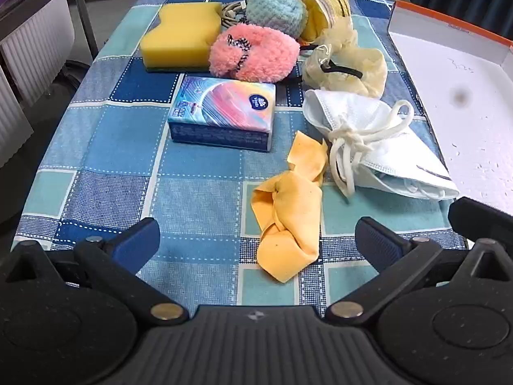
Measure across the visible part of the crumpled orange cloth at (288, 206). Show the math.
Actual span ~ 4.3 cm
Opposite edges: (250, 203), (321, 210)
Span in the image = sqrt((321 - 250)**2 + (210 - 203)**2) = 71 px
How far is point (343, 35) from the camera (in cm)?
25.8
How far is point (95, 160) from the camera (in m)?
0.20
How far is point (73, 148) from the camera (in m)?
0.20
